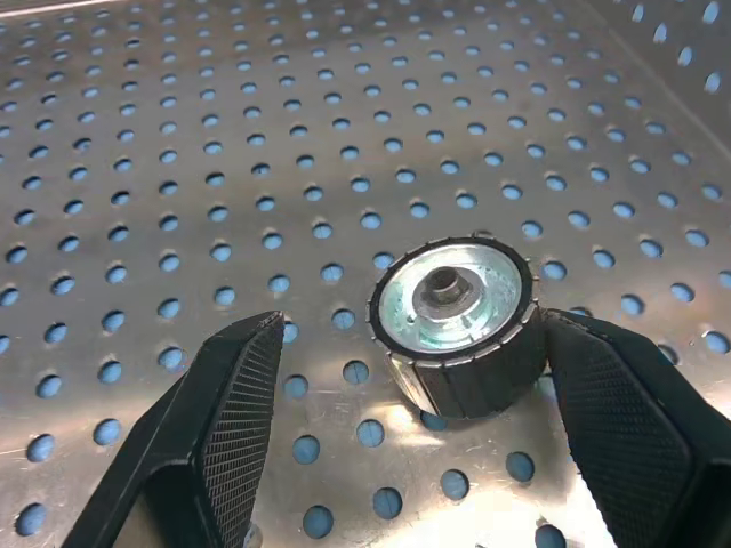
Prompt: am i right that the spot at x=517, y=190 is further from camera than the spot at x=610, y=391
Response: Yep

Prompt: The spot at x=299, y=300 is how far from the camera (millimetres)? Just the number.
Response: 140

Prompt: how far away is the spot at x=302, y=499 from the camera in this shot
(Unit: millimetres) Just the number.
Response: 108

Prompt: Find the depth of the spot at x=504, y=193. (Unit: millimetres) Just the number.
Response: 160

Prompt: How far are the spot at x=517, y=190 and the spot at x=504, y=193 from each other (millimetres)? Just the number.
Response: 5

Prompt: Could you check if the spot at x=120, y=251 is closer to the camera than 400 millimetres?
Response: Yep

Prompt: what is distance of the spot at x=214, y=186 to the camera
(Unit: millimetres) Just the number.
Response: 169

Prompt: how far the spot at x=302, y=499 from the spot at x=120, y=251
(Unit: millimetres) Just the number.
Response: 104

